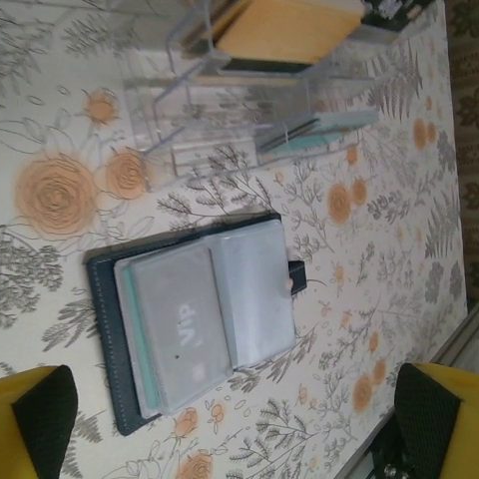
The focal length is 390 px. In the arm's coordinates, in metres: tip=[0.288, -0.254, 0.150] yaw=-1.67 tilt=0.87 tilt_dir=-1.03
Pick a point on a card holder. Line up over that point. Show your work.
Card holder: pixel (103, 329)
Where the gripper would land: (46, 316)
Offset right in the image ≈ 0.027 m
Offset up in the image ≈ -0.009 m
Image right, in the arm's axes = (cos(yaw), sin(yaw)) = (cos(-1.67), sin(-1.67)) = (-0.099, -0.995)
Image up, in the arm's axes = (-sin(yaw), cos(yaw)) = (0.995, -0.099)
Move = offset right * image right + offset up * image up = 0.027 * (-0.099, -0.995) + (-0.009) * (0.995, -0.099) = (-0.012, -0.026) m
Target = tip + move = (0.288, -0.254) + (-0.012, -0.026) = (0.276, -0.280) m
Length of the move = sqrt((-0.012)^2 + (-0.026)^2) = 0.029 m
Lined up before the move (within 0.02 m)? 0.029 >= 0.02, so no
